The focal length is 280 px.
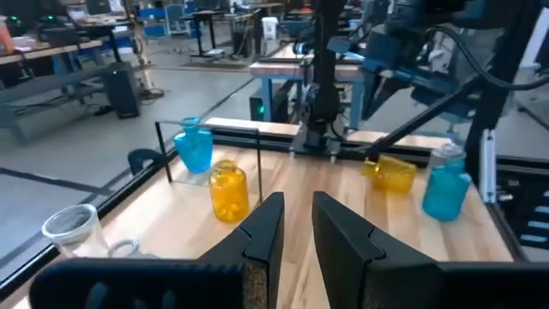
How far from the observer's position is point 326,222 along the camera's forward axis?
0.274 ft

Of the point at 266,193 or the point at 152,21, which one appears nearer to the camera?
the point at 266,193

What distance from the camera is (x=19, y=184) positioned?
88.11 inches

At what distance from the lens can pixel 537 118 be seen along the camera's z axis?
113.28 inches

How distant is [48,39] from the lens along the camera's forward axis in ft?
10.05

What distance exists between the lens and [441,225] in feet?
1.65

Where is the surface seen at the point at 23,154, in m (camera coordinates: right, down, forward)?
(-2.462, -0.017, 2.676)

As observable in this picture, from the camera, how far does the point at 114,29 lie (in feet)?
13.66

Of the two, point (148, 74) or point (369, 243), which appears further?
point (148, 74)

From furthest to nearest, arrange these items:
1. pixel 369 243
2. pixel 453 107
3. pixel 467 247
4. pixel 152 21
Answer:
pixel 152 21 > pixel 453 107 > pixel 467 247 > pixel 369 243

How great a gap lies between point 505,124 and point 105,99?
4.82 meters

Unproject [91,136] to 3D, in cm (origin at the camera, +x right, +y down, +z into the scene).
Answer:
(-201.7, -22.5, 300.5)

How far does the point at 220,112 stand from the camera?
349.1cm

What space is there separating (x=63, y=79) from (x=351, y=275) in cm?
401.9

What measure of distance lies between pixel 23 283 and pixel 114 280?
56.7 cm

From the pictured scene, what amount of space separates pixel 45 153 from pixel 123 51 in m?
2.94

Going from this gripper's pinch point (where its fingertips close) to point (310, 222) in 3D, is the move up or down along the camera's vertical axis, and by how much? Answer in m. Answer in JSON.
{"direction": "down", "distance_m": 0.104}

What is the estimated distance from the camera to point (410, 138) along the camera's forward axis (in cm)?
79.1

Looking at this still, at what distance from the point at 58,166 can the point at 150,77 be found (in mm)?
3005

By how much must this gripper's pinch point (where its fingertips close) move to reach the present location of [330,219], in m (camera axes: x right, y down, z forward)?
(0.006, -0.001, -0.029)

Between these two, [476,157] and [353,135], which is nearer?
[476,157]

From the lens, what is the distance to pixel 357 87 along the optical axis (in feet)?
5.36

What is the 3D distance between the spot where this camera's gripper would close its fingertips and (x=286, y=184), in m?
0.52

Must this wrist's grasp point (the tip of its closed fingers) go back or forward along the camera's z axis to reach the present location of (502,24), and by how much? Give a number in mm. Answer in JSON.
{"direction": "forward", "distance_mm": 191}

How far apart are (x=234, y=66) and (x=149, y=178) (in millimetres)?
5273

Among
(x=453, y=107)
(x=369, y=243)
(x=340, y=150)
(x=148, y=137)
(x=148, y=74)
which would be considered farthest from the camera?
(x=148, y=74)

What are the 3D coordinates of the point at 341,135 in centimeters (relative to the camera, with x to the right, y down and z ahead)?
(17.7, -5.8, 75.2)
